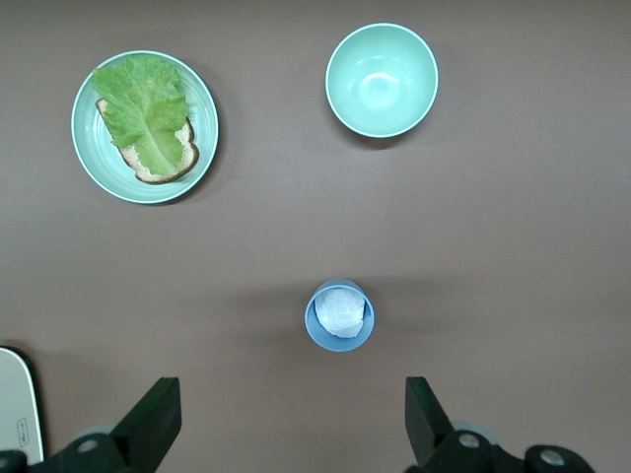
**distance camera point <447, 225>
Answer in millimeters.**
526 mm.

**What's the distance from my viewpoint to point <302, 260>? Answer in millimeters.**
It's 539 mm away.

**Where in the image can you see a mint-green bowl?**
<382, 79>

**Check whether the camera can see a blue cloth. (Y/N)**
N

